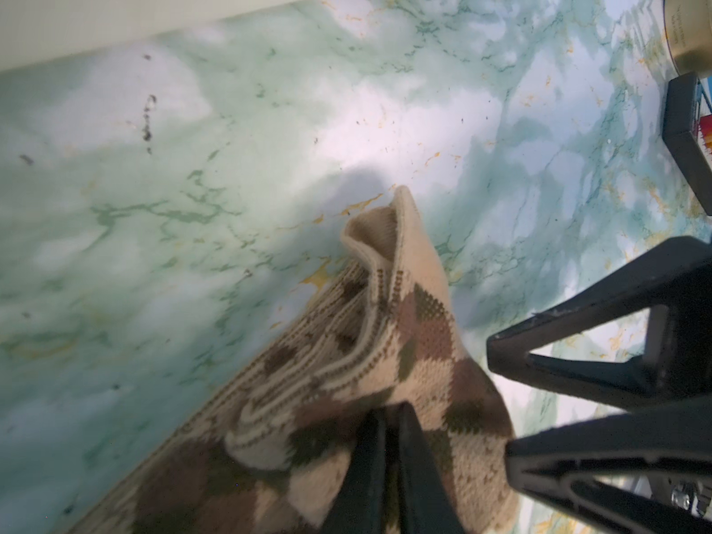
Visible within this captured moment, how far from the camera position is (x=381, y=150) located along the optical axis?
0.115 meters

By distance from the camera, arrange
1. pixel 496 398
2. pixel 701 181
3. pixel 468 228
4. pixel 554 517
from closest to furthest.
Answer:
pixel 496 398
pixel 468 228
pixel 554 517
pixel 701 181

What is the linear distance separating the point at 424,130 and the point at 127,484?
0.462ft

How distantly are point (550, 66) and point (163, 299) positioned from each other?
0.222m

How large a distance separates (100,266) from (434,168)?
0.115m

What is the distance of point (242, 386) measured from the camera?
9.2cm

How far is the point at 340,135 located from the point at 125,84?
2.37 inches

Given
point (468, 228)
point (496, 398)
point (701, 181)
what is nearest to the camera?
point (496, 398)

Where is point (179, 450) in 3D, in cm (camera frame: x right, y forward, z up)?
(-4.3, 8.3, -4.2)

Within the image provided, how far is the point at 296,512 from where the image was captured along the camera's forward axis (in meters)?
0.081

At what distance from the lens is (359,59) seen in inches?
4.37

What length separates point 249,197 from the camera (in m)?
0.096

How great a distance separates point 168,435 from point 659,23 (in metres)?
0.458

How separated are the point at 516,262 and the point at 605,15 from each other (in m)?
0.208

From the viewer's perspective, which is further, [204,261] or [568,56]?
[568,56]

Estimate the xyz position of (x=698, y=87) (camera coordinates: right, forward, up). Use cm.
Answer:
(32.0, 23.6, 15.6)

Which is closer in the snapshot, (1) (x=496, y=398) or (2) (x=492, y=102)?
(1) (x=496, y=398)

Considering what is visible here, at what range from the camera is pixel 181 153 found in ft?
0.290

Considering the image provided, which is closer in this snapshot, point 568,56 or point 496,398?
point 496,398

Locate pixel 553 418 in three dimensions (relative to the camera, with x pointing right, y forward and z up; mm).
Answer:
(111, 163, -79)

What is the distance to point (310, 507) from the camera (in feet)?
0.259

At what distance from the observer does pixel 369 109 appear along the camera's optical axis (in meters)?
0.113

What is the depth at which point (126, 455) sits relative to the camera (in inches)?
3.37
